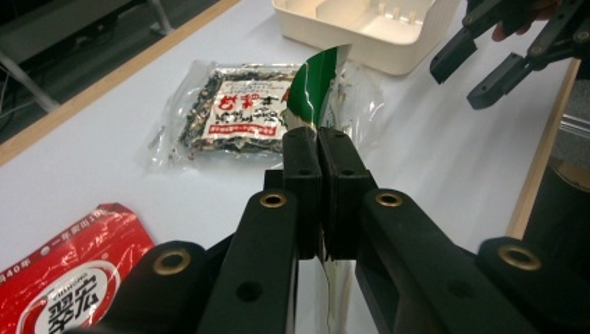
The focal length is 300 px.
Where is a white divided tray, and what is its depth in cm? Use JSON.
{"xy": [394, 29], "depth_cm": 43.8}
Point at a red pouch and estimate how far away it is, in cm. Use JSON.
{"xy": [60, 284], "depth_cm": 25.9}
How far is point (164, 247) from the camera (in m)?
0.063
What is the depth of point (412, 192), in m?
0.285
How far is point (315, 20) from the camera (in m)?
0.388
